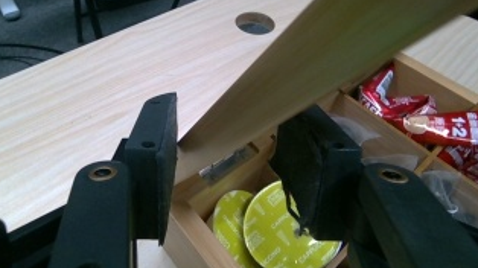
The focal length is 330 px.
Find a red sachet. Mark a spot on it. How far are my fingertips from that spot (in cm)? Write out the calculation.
Where the fingertips would meet: pixel (230, 123), depth ≈ 11.2 cm
Red sachet: pixel (460, 128), depth ≈ 19.7 cm
Forward = object depth - fingertip depth = 19.7 - 11.2 = 8.5 cm
Right of the fingertips ≈ 14.7 cm
Down from the fingertips ≈ 0.8 cm
Distance = √(forward² + right² + down²) = √(8.5² + 14.7² + 0.8²) = 17.0 cm
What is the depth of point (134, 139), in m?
0.078
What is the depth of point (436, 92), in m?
0.246
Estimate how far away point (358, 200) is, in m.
0.073
